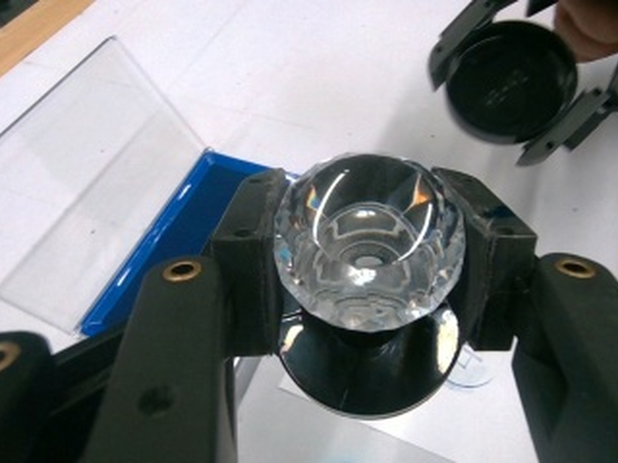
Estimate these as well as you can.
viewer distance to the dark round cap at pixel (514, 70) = 0.180m
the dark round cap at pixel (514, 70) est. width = 0.048m
